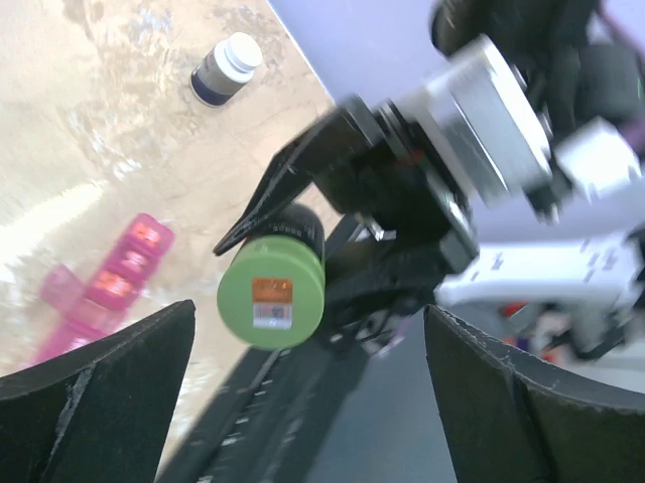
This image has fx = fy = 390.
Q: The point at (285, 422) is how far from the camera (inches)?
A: 17.4
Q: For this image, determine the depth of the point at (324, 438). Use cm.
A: 47.2
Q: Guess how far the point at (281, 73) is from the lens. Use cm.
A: 58.6
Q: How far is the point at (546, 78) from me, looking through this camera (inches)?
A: 8.1
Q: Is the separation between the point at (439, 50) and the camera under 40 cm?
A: yes
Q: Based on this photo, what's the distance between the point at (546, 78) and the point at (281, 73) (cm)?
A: 45.6
